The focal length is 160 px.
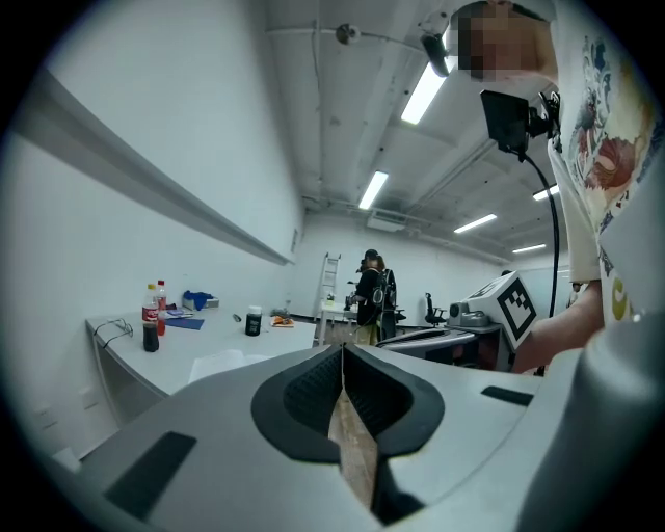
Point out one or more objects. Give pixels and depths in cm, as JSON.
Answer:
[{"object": "ladder", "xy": [326, 280], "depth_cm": 419.7}, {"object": "person", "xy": [369, 296], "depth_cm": 169.8}]

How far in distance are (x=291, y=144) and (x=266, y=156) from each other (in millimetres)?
958

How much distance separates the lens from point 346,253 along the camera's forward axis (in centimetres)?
431.6

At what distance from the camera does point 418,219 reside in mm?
3581

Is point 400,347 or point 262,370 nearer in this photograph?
point 262,370

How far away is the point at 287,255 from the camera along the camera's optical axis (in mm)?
3273

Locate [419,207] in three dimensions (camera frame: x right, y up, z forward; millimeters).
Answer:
(1991, 1451, 3530)

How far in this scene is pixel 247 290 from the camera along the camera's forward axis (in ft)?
6.559

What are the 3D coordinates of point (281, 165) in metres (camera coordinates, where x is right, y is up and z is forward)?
(-0.858, 1.498, 2.050)

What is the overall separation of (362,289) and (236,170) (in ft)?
5.614

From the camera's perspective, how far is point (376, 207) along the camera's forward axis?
3.803m

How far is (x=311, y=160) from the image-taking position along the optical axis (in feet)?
8.353

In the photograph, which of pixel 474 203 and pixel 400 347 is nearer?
pixel 400 347

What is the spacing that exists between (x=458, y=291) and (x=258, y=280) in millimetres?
5341

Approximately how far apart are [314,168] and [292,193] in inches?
25.63

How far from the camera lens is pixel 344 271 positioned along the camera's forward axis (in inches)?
167.02

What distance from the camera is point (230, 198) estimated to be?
1.143 metres

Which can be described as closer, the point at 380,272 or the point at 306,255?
the point at 380,272
